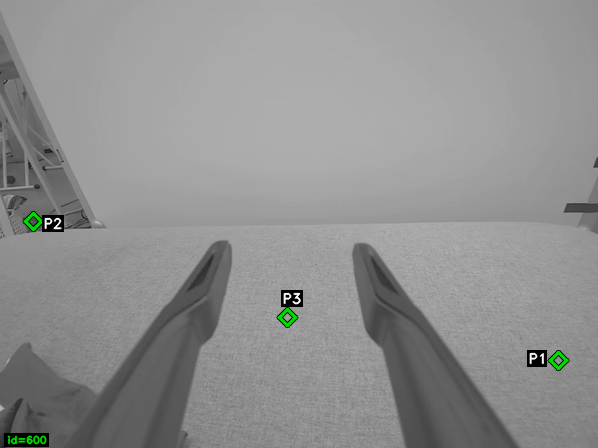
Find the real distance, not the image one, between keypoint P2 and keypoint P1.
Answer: About 2096 mm, straight-line.
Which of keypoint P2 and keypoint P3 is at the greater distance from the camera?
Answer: Keypoint P2 is more distant.
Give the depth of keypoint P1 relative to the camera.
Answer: The camera is 252 mm from keypoint P1.
